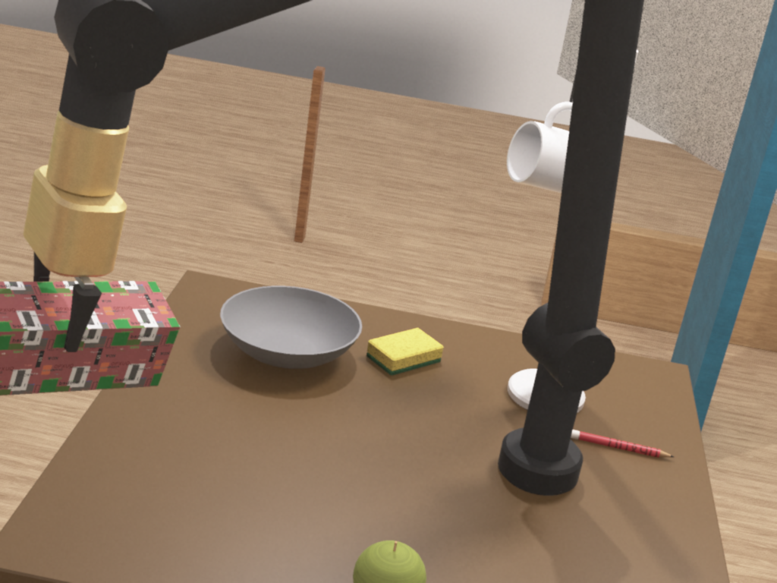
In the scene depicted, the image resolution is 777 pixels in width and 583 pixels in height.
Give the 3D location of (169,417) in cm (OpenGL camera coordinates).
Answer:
(-25.3, -14.6, -134.1)

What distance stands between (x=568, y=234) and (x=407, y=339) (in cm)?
40.6

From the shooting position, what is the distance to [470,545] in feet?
3.971

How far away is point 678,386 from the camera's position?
1.580 meters

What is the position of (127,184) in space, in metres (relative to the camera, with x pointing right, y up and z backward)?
(-0.975, 0.400, -4.329)

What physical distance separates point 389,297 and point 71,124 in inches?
114.52

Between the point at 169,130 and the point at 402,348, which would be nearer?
the point at 402,348

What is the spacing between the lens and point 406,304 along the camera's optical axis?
12.377ft

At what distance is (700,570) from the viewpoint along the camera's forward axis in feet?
4.027

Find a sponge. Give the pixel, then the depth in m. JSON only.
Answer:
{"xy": [404, 351], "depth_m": 1.506}

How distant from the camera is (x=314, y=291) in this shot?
61.86 inches

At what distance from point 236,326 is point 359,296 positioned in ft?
7.428

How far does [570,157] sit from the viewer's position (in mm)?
1151

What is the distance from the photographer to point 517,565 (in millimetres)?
1193

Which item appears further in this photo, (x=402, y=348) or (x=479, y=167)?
(x=479, y=167)

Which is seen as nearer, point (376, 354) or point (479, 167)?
point (376, 354)

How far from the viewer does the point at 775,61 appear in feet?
9.255

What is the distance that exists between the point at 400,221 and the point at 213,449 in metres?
3.121
